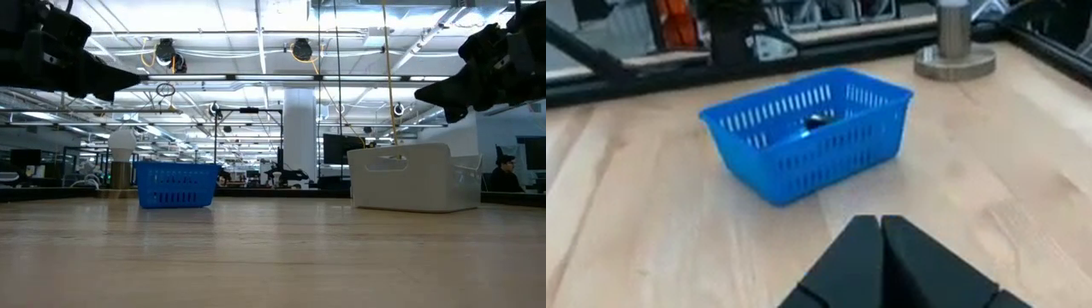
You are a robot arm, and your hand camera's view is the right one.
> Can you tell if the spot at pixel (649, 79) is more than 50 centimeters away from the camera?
yes
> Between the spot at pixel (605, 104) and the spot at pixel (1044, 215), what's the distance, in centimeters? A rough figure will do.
53 centimeters
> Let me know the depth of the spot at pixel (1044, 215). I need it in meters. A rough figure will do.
0.40 meters
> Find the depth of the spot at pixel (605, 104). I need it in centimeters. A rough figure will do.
71 centimeters
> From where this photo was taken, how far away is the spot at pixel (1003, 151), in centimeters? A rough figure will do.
49 centimeters
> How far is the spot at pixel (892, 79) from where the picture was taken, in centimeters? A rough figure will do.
68 centimeters
